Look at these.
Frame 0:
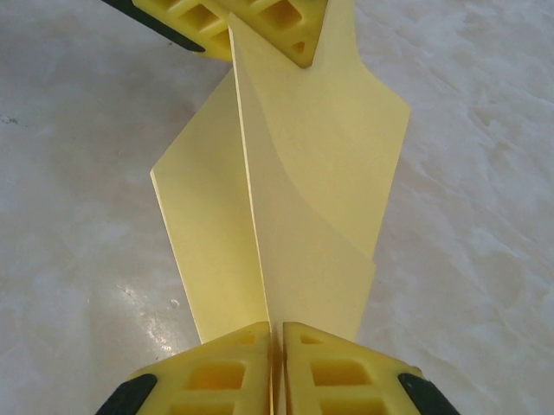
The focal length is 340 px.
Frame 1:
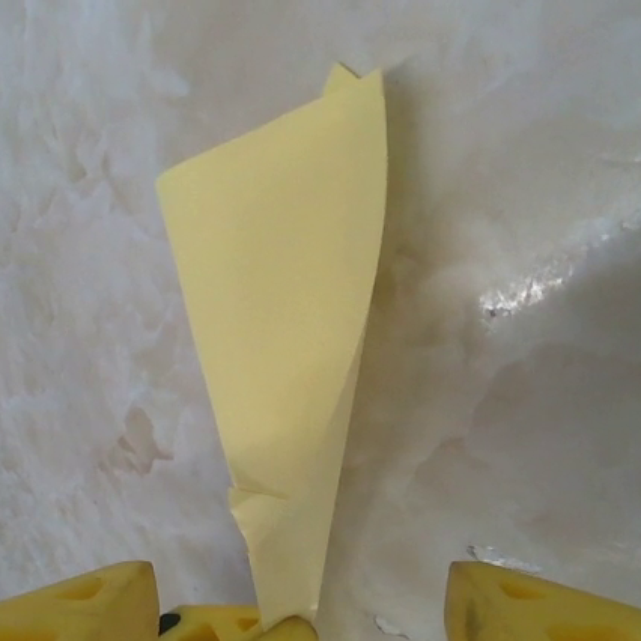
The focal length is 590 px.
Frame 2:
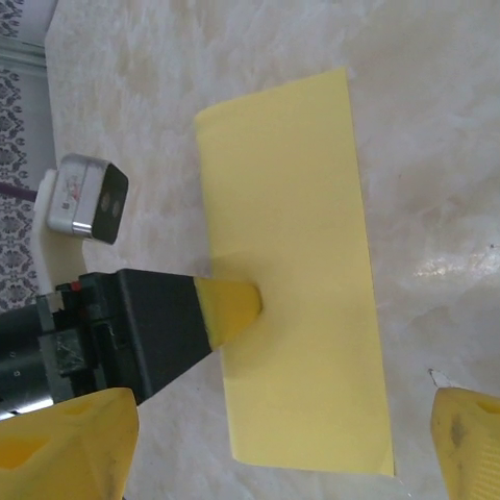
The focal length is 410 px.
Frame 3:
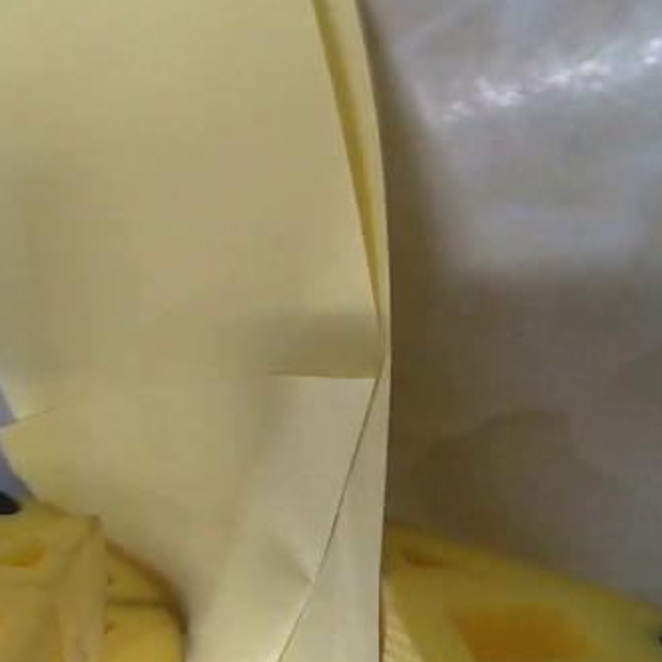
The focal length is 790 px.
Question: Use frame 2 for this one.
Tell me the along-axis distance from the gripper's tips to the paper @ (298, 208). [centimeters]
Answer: About 14.9 centimetres.

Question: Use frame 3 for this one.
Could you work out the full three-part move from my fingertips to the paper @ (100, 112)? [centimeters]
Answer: Left by 1.7 centimetres; up by 4.3 centimetres; forward by 4.1 centimetres.

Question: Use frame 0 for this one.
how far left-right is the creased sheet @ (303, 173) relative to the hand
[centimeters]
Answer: Right by 0.9 centimetres.

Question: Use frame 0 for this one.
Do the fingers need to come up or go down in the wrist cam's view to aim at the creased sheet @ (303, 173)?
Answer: Up.

